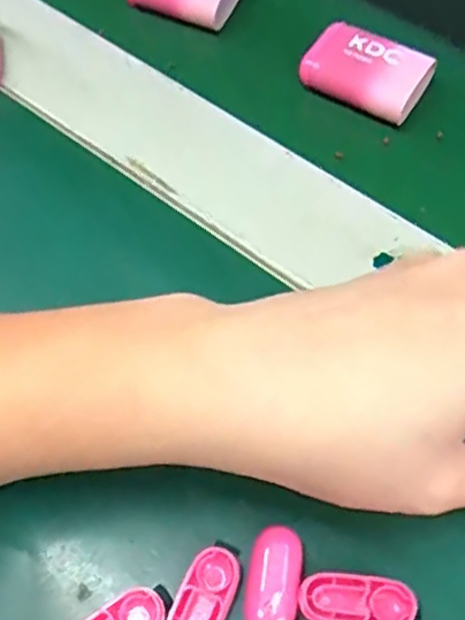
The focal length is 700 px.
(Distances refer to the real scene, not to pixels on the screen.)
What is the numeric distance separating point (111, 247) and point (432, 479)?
0.176 meters

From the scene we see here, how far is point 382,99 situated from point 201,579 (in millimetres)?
208

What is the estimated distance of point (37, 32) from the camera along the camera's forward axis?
31.0cm

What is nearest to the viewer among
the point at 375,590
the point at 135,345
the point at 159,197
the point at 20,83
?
the point at 135,345

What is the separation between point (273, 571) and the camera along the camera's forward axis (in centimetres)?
20.7

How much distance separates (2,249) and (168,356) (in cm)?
14.1

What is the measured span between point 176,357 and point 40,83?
0.188 metres

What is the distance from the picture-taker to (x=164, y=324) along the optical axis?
186mm

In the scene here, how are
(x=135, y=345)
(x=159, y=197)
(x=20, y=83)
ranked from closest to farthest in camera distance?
(x=135, y=345), (x=159, y=197), (x=20, y=83)

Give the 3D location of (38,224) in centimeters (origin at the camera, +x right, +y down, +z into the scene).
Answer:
(-8.1, -3.5, 29.3)

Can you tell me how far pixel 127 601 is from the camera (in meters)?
0.206

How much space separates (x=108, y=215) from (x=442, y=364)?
17.6 centimetres

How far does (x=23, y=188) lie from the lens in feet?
0.953

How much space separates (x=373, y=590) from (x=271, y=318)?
90mm

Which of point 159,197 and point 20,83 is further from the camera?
point 20,83

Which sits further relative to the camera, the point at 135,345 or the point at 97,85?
the point at 97,85

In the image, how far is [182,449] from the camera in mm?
173

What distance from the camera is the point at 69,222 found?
0.976ft

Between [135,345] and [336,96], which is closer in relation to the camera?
[135,345]

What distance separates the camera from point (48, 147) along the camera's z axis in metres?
0.289

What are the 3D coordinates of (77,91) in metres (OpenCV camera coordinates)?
(-0.066, -0.093, 0.306)

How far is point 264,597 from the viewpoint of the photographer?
0.204 metres

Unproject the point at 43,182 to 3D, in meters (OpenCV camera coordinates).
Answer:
(-0.078, -0.052, 0.291)
